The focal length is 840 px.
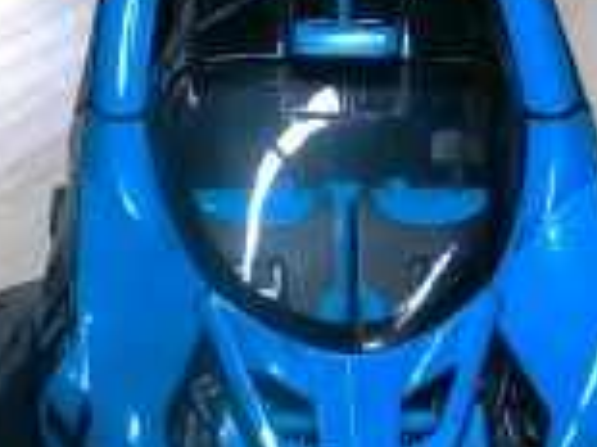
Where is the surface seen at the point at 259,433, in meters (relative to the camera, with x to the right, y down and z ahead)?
(-0.004, 0.019, 0.074)

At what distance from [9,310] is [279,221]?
0.029m

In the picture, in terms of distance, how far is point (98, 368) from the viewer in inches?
2.93

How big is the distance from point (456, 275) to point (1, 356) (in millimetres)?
44

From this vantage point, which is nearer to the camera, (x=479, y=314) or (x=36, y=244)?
(x=479, y=314)

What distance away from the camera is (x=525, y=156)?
0.299 ft

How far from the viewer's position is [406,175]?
0.283 feet

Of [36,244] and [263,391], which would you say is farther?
[36,244]

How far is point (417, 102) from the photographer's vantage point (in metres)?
0.088

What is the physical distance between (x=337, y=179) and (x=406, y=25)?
0.018 metres

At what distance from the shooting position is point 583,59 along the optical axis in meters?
0.145

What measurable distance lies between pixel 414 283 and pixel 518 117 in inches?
0.94

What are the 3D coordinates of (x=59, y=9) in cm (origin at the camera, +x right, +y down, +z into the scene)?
(-4.2, -3.7, 14.7)

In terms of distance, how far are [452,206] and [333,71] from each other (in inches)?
0.73

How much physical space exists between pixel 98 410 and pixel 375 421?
2.5 centimetres

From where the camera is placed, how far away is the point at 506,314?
8.1 cm

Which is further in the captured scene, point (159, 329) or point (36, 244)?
point (36, 244)

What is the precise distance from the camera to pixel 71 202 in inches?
3.37

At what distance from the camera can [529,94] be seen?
0.315 feet

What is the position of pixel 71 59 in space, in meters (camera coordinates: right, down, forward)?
(-0.038, -0.027, 0.140)

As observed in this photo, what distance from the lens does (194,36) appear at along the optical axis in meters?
0.091
